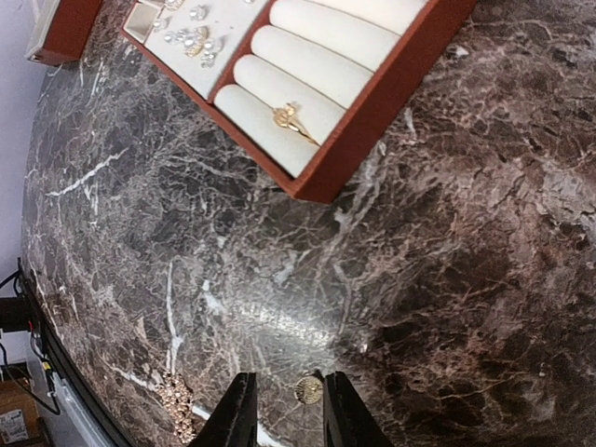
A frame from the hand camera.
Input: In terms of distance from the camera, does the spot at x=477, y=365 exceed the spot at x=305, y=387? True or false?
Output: False.
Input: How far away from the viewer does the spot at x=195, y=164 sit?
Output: Approximately 0.158 m.
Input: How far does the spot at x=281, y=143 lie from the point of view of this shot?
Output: Approximately 0.100 m.
